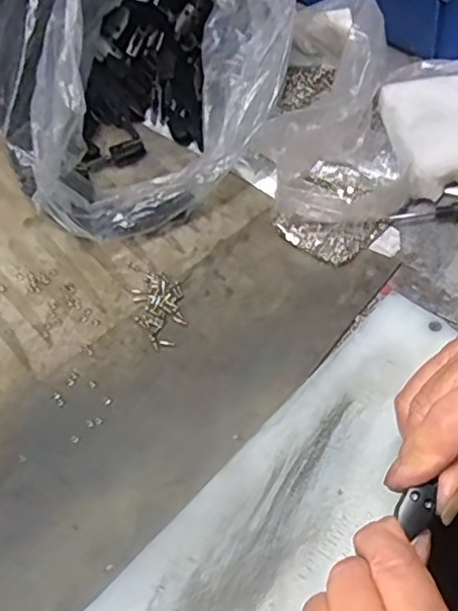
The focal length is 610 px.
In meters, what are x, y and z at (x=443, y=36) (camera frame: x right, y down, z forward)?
(0.154, -0.187, 0.445)

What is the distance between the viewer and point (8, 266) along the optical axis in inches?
16.73

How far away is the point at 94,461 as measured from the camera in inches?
13.13

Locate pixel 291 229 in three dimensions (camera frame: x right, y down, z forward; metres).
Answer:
(0.042, -0.046, 0.399)

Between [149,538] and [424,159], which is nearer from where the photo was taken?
[149,538]

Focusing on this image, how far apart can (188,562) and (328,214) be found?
0.219m

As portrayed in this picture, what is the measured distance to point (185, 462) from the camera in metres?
0.326

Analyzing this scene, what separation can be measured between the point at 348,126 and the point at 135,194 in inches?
5.68

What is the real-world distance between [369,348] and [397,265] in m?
0.070

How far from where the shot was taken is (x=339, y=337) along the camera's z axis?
356 millimetres

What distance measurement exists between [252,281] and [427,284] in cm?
10.8

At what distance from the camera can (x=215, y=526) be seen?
294 millimetres

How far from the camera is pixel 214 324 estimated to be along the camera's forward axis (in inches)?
14.72

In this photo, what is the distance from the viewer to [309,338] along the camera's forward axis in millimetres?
357

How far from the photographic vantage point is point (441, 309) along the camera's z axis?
0.354m

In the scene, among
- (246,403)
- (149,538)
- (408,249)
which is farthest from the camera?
(408,249)

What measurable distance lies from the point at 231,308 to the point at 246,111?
0.131m

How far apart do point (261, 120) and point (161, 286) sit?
4.79 inches

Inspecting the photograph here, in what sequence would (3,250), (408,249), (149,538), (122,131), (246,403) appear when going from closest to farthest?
(149,538), (246,403), (408,249), (3,250), (122,131)

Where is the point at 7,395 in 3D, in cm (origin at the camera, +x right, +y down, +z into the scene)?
(-12.4, 5.4, 36.8)

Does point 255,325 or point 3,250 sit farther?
point 3,250

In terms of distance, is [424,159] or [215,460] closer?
[215,460]

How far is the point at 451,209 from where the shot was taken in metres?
0.385
